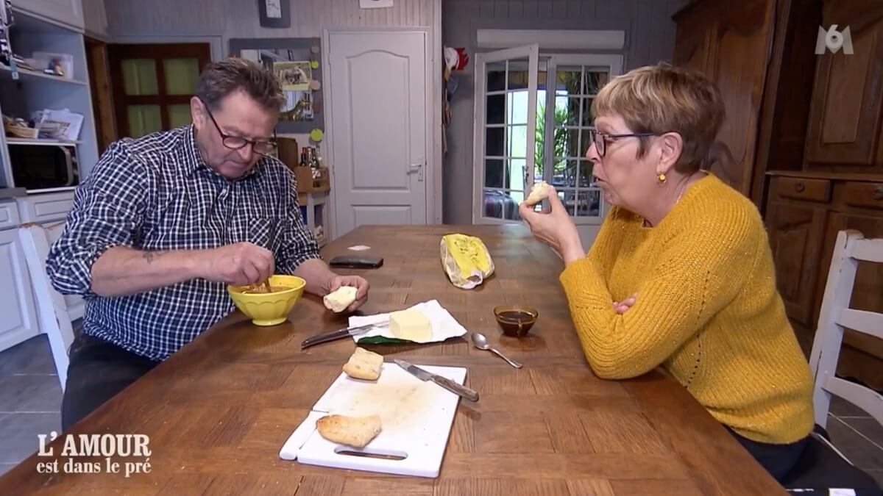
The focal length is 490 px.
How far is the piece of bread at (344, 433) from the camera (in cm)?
57.8
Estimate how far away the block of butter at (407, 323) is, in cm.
90.3
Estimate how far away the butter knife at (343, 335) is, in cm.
90.9
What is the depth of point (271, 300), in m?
0.958
